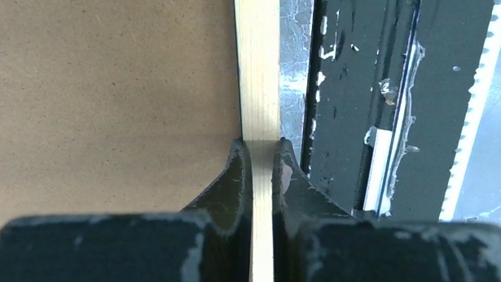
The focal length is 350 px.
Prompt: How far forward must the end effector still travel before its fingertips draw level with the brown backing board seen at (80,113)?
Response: 0.8 cm

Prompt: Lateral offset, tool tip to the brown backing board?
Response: 7.6 cm left

